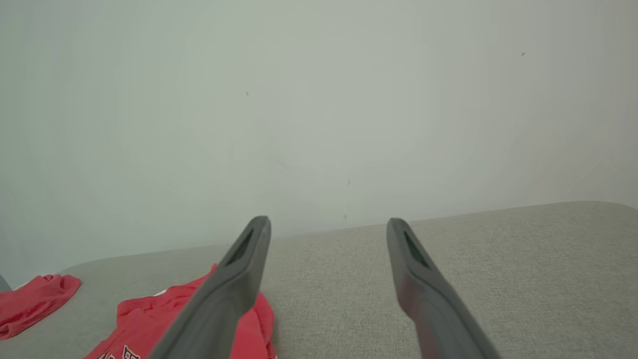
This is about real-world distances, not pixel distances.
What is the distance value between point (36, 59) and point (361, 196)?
0.875 metres

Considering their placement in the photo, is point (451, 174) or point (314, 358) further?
point (451, 174)

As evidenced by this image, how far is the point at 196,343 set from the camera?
6.5 centimetres

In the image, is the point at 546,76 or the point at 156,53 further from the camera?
the point at 156,53

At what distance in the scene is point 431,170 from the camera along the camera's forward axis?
2.108 feet

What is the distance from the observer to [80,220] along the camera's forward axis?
2.987 feet

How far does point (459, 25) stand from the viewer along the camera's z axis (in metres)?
0.537

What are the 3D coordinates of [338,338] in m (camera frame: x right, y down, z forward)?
(0.017, 0.139, 0.256)

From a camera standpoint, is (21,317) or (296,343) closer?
(296,343)

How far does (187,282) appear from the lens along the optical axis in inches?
15.67

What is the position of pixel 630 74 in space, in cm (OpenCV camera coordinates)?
(57.4, -19.5, 50.1)

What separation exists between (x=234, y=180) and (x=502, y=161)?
61.4 centimetres

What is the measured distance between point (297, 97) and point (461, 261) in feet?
1.545

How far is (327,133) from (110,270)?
18.96 inches

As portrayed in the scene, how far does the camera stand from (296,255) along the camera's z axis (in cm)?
40.8

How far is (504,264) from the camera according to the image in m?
0.296

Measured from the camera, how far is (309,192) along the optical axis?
721mm

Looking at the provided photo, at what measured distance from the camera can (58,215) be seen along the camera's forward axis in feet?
3.027

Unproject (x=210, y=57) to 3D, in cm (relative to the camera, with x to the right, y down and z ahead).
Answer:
(-23.5, -26.6, 65.6)

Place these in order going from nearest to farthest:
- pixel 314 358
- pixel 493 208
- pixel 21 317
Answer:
1. pixel 314 358
2. pixel 21 317
3. pixel 493 208

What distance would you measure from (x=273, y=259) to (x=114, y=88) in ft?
2.057

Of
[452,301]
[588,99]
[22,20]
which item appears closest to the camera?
[452,301]

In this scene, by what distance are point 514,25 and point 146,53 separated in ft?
2.507
